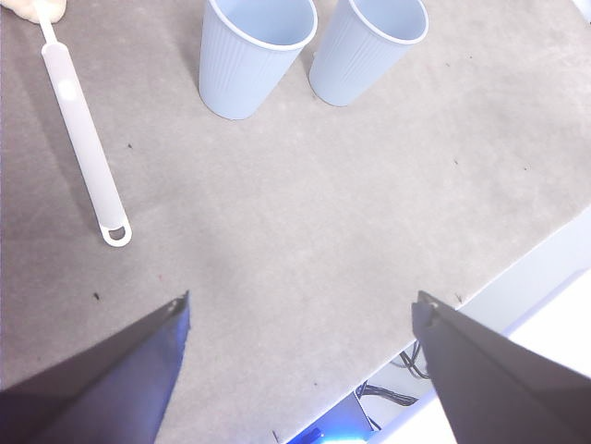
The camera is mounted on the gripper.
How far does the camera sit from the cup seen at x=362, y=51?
Approximately 35.5 centimeters.
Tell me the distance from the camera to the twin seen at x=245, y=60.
It's 30.4 centimeters away.
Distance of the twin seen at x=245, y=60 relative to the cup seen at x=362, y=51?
Close to 10.8 centimeters.
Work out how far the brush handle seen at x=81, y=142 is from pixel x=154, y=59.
Estimated: 11.7 centimeters.
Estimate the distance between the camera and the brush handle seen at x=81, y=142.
30.6 centimeters from the camera.
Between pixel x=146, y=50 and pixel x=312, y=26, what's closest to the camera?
Pixel x=312, y=26 sits closer.
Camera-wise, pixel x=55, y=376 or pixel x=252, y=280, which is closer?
Pixel x=55, y=376 is the nearer one.
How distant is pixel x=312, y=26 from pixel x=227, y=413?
Looks like 28.9 centimeters.
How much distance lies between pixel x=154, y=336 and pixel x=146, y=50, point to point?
Somewhere around 35.9 centimeters.
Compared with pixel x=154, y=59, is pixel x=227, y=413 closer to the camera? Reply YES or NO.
YES
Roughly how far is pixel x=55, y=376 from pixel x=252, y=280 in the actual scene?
Around 27.1 centimeters.
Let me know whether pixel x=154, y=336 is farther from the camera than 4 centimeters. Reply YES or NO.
YES
